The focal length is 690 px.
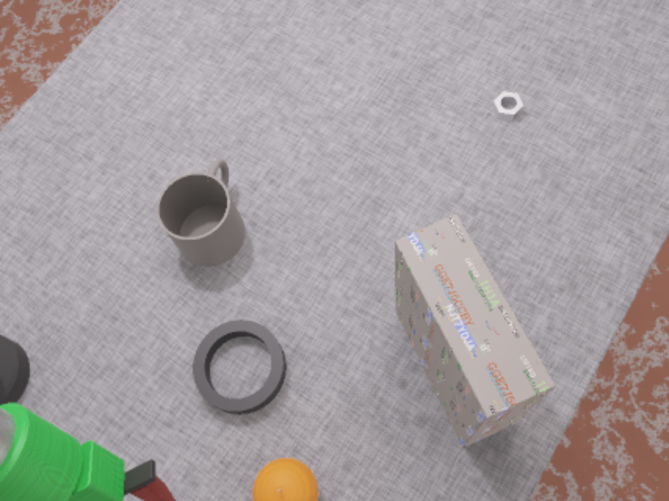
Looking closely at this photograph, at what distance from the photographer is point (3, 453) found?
442 mm

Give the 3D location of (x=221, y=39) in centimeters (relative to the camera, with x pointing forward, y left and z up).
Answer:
(97.1, 16.1, 30.2)

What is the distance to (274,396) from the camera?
77.4 cm

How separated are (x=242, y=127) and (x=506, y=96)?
348 millimetres

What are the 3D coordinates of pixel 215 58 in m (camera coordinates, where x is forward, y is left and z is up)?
(0.959, 0.168, 0.272)

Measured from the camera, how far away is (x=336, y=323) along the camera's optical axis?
0.803 metres

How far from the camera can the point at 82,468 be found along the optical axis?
48.9 cm

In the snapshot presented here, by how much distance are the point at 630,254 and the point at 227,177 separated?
0.488 m

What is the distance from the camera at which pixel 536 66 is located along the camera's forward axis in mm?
909

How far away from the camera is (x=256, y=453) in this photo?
0.756 meters

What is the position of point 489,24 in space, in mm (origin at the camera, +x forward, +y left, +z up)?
(941, -214, 312)

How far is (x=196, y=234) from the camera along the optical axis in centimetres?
85.6

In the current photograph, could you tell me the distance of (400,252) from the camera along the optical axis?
0.598 meters

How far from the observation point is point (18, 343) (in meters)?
0.822
